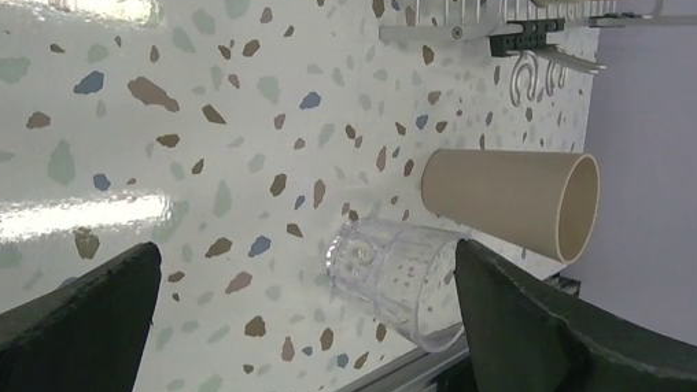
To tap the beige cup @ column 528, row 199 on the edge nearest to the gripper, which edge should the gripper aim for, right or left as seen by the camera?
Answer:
Left
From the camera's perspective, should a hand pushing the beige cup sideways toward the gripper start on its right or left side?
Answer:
Right
